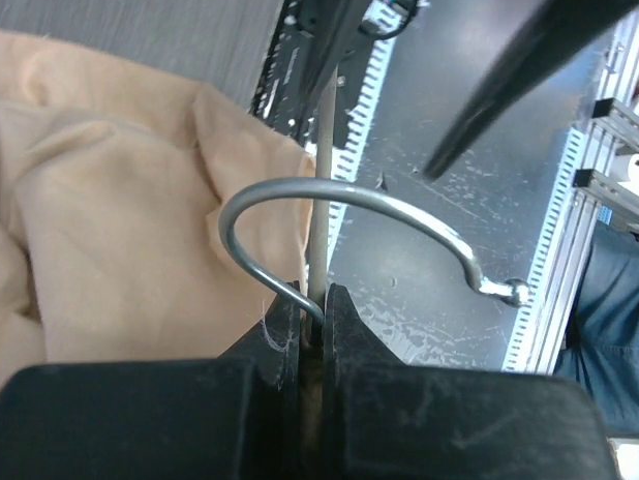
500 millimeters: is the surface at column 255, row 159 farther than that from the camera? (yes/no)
No.
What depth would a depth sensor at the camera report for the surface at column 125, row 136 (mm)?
283 millimeters.
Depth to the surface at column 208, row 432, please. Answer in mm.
31 millimeters.
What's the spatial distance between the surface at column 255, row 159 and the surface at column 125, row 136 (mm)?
92 millimeters.
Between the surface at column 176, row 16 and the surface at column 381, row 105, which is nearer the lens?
The surface at column 176, row 16.
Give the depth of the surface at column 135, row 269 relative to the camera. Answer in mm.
270 millimeters.
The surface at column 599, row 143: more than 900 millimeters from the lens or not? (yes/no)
No.
